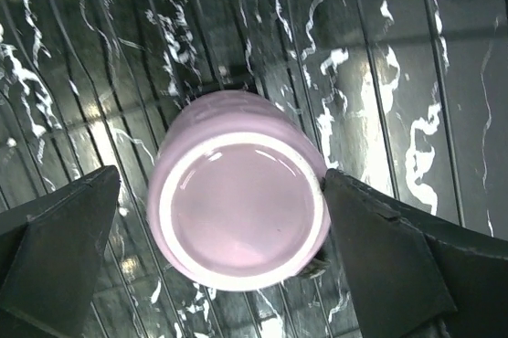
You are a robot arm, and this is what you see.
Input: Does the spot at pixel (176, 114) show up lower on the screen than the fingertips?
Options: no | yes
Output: no
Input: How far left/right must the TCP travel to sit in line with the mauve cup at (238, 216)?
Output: right: 0.7 cm
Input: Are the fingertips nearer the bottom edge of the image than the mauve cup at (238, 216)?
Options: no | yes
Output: no
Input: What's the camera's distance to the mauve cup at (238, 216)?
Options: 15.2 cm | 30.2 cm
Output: 15.2 cm
